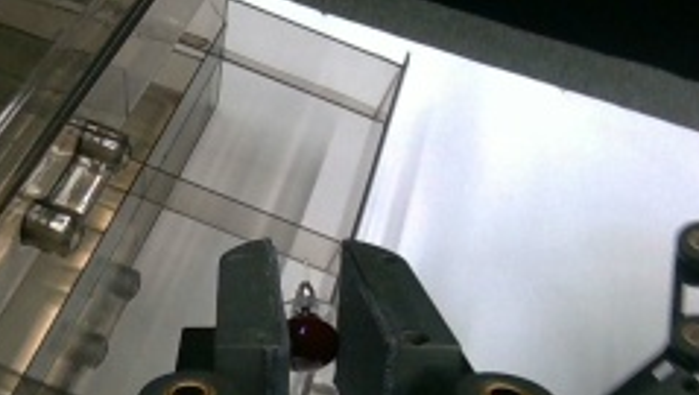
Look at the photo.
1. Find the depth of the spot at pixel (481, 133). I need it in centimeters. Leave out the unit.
30.3
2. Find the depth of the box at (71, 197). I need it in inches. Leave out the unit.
5.2
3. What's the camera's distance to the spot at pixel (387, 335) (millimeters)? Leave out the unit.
79
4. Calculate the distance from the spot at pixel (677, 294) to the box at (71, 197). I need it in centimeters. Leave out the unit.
13.9
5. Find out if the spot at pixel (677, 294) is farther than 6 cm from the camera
yes
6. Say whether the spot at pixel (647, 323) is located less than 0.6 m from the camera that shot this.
yes
